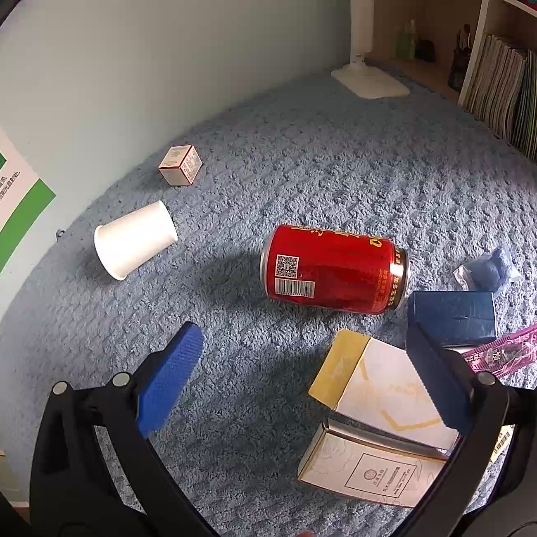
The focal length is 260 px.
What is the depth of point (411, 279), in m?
0.25
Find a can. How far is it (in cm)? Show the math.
Pixel: (343, 271)
Edges: (261, 258), (407, 280)
Size in pixels = √((407 - 261)² + (280 - 258)²) = 148 px
Physical size ≈ 11.8 cm
Distance from the camera = focal length · physical size / size in pixels = 260 · 11.8 / 148 = 20.7 cm
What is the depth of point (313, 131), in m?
0.36
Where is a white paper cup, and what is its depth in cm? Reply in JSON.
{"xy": [132, 239], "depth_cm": 24.6}
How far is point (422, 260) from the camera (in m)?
0.25
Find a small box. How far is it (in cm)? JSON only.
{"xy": [180, 166], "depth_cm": 29.9}
